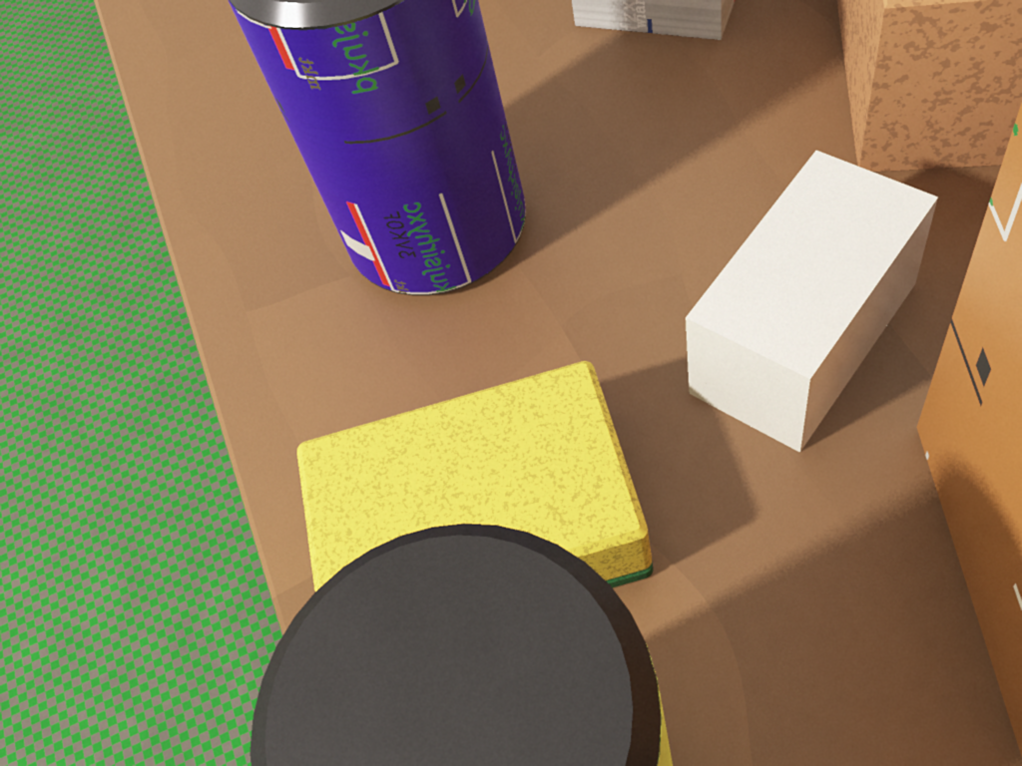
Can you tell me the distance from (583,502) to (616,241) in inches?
4.63

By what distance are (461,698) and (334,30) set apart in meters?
0.17

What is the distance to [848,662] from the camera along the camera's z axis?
273mm

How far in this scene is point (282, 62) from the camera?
27.7 centimetres

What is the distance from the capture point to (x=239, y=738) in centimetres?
119.0

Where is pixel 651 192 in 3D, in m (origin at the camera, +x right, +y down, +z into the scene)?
(0.050, -0.067, 0.369)

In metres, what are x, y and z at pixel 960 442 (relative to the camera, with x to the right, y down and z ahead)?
(0.115, 0.015, 0.265)

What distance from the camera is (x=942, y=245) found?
0.34 meters

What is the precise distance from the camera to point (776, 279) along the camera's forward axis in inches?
11.45

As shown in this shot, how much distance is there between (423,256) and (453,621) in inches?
7.45

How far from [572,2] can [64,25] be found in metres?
1.88

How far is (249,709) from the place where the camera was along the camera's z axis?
1206mm

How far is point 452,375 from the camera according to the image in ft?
1.12

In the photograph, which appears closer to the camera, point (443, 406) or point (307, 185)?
point (443, 406)

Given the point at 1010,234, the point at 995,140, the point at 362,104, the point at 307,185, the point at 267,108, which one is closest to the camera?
the point at 1010,234

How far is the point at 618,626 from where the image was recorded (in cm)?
16.4

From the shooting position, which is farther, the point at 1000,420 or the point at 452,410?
the point at 452,410
